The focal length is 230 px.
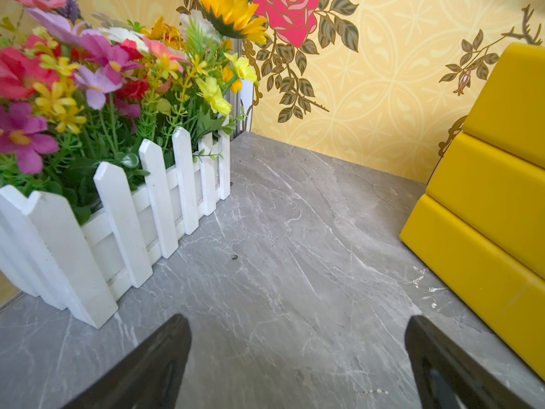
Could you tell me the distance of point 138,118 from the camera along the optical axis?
198 mm

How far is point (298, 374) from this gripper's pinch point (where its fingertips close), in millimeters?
120

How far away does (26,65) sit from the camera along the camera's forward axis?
12.5cm

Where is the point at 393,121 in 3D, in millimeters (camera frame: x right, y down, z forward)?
(251, -161, 443)

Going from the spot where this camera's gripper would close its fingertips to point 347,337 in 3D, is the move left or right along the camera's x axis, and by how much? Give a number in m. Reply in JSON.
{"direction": "right", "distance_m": 0.061}

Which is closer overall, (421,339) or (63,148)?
(421,339)

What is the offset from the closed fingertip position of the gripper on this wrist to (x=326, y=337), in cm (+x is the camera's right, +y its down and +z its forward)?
(4.1, 6.6, 11.2)

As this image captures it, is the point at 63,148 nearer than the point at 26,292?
Yes

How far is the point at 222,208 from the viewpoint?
32.4 centimetres

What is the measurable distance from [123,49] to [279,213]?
9.06 inches

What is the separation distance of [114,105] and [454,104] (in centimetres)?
52.0

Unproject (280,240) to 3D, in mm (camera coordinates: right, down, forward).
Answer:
(12, 42, 291)

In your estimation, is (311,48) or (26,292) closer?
(26,292)

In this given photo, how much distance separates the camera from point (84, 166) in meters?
0.165

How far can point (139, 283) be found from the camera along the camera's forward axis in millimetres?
226

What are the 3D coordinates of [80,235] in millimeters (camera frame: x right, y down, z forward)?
(-121, 18, 159)

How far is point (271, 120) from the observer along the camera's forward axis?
52.9 cm

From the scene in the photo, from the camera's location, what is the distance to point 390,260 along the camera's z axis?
0.283 m

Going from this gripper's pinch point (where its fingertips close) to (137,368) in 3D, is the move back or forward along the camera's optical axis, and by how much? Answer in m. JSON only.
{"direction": "back", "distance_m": 0.020}

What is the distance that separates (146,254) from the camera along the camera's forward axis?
22.2 centimetres

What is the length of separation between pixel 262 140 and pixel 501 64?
40.2 cm

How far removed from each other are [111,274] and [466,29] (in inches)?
22.46

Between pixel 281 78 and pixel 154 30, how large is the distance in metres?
0.312

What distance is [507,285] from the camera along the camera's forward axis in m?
0.196

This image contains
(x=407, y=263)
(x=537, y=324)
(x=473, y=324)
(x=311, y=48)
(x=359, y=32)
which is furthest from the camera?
(x=311, y=48)

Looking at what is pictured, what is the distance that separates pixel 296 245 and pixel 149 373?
0.712ft

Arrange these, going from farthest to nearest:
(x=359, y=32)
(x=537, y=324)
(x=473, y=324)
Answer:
(x=359, y=32)
(x=473, y=324)
(x=537, y=324)
